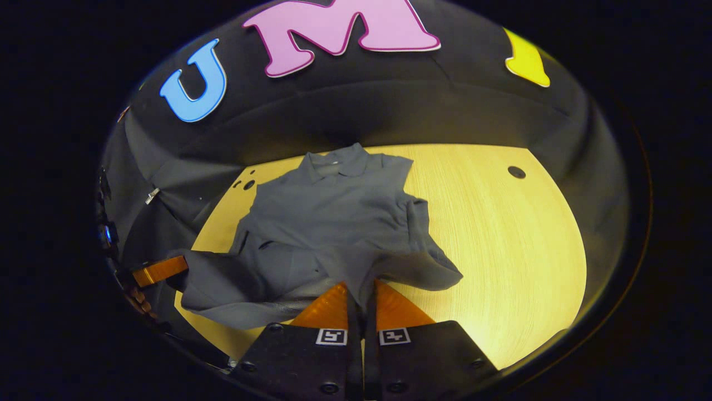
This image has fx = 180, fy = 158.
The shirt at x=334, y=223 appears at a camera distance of 34.3 cm.
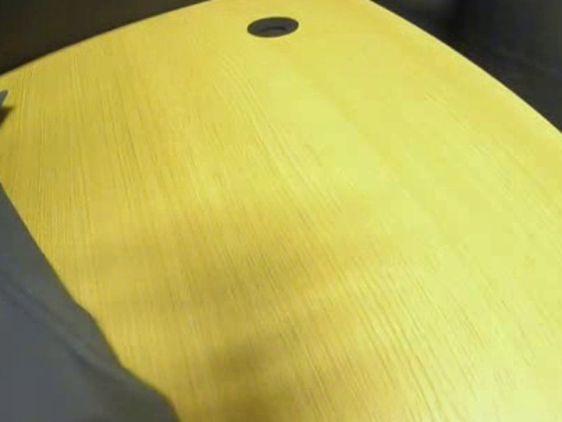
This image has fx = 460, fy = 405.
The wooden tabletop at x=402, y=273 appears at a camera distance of 23.1 cm.
